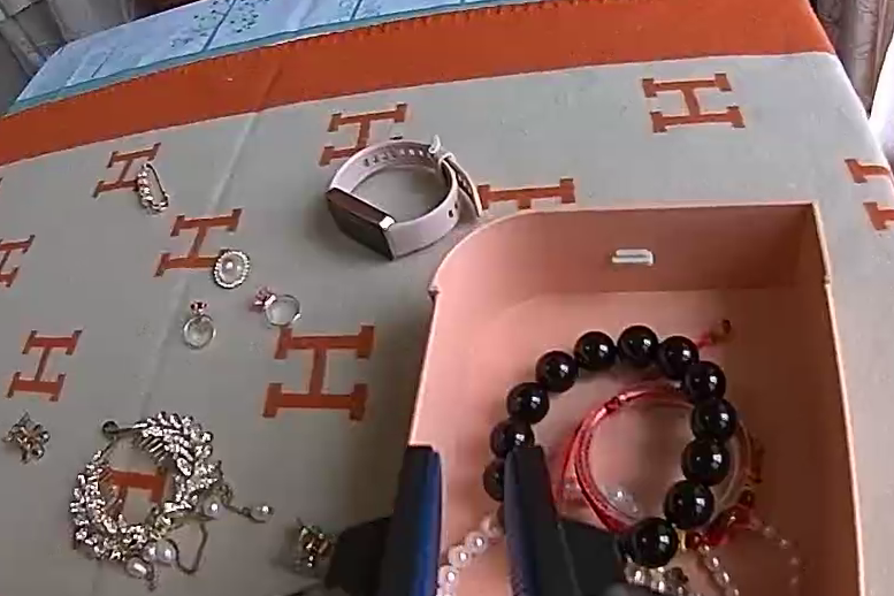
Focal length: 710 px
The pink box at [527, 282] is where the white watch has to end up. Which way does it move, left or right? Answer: Right.
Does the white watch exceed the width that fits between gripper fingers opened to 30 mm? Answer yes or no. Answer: Yes.
